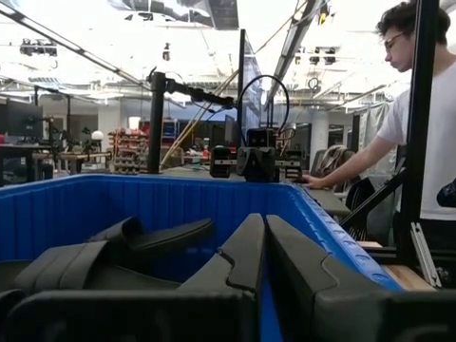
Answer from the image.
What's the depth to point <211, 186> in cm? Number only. 64.0
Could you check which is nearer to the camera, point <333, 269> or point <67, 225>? point <333, 269>
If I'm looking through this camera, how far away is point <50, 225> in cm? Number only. 51.5
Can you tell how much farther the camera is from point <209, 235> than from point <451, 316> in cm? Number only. 59.1
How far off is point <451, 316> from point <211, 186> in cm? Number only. 60.8
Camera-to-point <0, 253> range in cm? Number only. 41.6
